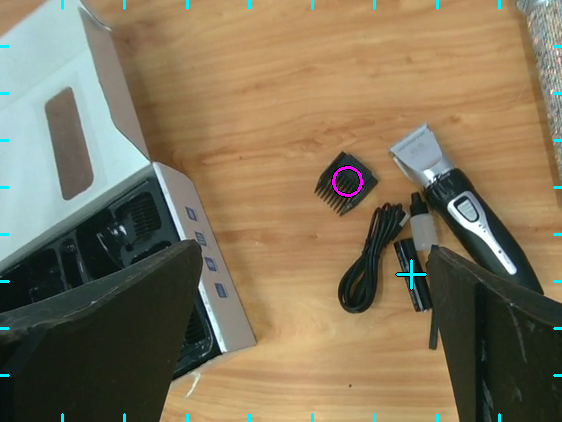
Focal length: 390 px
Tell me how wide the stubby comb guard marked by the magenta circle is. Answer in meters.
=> 0.050
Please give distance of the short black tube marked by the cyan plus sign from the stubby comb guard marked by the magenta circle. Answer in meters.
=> 0.109
